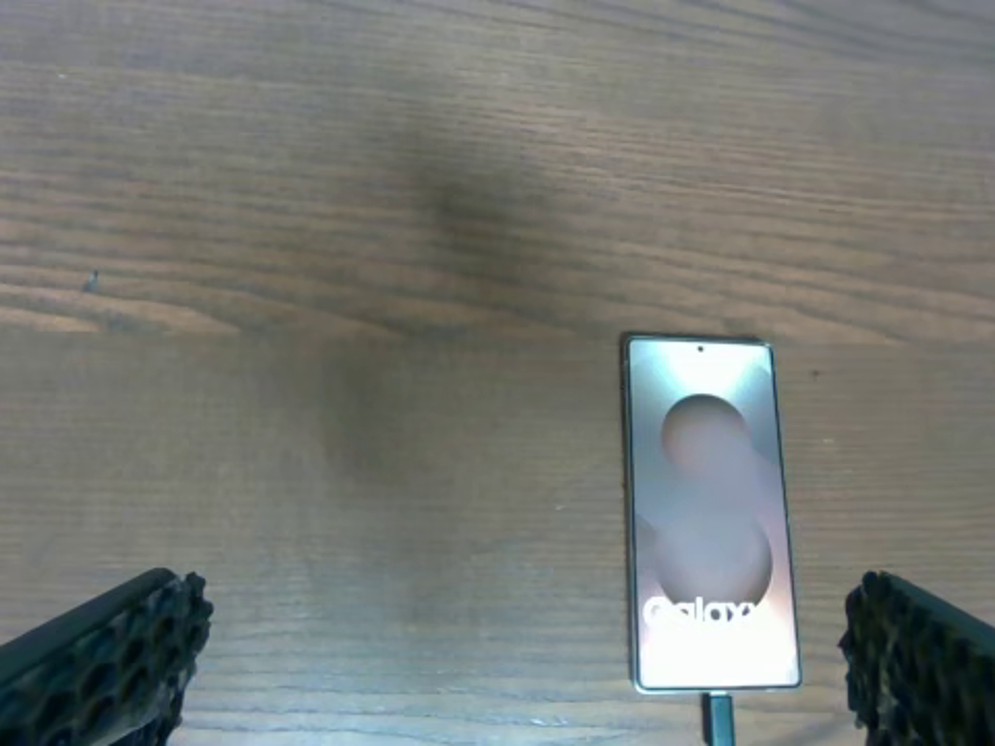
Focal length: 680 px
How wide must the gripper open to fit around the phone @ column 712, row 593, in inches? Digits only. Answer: 3.0
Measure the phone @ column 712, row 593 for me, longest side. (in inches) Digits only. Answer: 6.4
